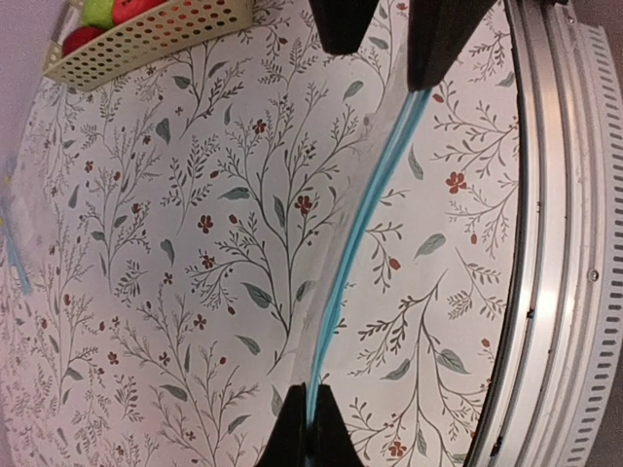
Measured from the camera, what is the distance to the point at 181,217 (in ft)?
1.019

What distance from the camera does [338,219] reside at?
10.88 inches

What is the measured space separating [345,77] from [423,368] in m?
0.268

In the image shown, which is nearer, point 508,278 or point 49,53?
point 508,278

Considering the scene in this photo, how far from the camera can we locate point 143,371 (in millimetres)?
304

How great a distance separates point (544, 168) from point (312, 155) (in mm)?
211

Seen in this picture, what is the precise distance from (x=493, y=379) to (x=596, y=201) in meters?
0.186

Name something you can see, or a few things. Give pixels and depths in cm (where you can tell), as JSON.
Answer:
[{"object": "metal rail", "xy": [555, 244], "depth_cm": 23.1}, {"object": "cream perforated basket", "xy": [166, 33], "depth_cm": 29.8}, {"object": "light blue zipper", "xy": [360, 224]}]

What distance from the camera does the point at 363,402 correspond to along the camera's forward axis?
0.833 feet

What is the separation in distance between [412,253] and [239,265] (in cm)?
14.9

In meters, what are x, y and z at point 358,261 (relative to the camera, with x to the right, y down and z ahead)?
(0.041, 0.027, 0.269)

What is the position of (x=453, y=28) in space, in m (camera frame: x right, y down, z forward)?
(0.041, -0.057, 0.077)

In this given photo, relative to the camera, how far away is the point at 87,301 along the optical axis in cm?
33.1

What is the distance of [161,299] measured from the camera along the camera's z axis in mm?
306

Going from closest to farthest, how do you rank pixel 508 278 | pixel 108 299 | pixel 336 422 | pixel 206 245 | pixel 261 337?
pixel 336 422 < pixel 508 278 < pixel 261 337 < pixel 206 245 < pixel 108 299

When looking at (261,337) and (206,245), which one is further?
(206,245)

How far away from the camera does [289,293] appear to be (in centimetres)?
27.9

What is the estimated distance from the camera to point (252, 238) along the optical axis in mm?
291
